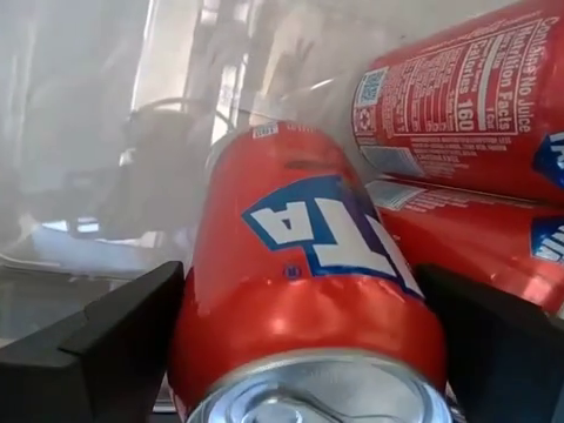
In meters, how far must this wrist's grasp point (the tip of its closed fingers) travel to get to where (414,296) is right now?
0.04

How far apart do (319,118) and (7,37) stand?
0.472ft

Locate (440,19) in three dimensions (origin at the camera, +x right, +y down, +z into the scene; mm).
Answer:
(89, -108, 216)

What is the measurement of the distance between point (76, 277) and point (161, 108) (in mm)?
90

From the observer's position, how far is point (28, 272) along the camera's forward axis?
17.0cm

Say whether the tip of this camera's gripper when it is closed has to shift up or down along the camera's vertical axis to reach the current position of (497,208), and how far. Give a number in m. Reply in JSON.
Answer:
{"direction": "up", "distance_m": 0.021}

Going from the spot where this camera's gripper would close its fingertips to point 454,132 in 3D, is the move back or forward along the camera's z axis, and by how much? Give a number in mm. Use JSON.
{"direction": "forward", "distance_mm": 29}

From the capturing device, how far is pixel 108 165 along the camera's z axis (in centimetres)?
17.4

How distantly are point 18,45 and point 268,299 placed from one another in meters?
0.16

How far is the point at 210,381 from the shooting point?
70mm

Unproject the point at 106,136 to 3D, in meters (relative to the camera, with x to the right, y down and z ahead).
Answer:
(-0.081, -0.034, 0.172)

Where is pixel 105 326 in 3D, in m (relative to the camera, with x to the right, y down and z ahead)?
(-0.032, 0.021, 0.067)

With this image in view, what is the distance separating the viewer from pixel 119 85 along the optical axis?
0.17 m

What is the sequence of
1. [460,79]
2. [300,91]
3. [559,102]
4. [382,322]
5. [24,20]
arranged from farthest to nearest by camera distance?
1. [300,91]
2. [24,20]
3. [460,79]
4. [559,102]
5. [382,322]

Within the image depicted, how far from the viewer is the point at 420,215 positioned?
14.9 centimetres

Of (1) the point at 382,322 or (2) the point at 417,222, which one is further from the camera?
(2) the point at 417,222

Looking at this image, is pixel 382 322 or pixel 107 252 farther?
pixel 107 252

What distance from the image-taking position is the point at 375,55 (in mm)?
207

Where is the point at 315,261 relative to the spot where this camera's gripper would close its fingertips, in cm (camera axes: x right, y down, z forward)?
(0.0, -1.0, -3.3)

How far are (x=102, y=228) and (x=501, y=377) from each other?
6.58 inches

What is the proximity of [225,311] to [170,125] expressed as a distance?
0.425 ft

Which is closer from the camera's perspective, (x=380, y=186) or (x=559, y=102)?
(x=559, y=102)

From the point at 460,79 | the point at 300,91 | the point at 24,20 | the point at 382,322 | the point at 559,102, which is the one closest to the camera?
the point at 382,322

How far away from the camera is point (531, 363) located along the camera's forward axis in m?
0.07

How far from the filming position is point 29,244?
169 mm

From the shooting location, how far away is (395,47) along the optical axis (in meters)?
0.21

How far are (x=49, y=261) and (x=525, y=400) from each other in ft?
0.61
